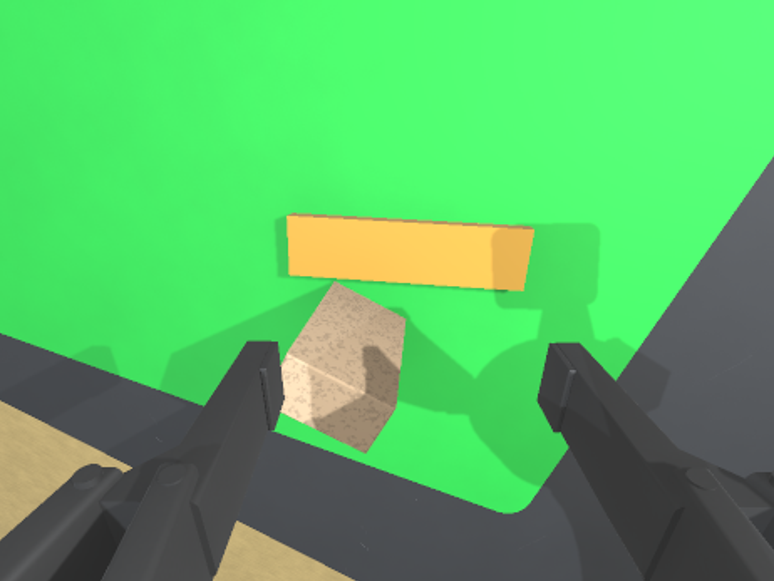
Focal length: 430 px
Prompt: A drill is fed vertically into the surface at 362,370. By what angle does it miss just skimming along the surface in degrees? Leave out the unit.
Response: 0

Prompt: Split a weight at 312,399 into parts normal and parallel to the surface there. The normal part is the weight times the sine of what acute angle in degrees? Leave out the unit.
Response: 90

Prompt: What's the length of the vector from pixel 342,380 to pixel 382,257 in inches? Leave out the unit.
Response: 3.5

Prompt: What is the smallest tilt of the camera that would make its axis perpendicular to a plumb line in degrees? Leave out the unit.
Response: 71

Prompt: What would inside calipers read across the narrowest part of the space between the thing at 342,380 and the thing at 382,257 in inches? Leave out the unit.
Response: 0.2

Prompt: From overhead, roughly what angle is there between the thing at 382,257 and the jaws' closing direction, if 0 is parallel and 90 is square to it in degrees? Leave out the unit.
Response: 2

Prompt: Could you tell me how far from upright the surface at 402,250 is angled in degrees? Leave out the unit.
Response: 90

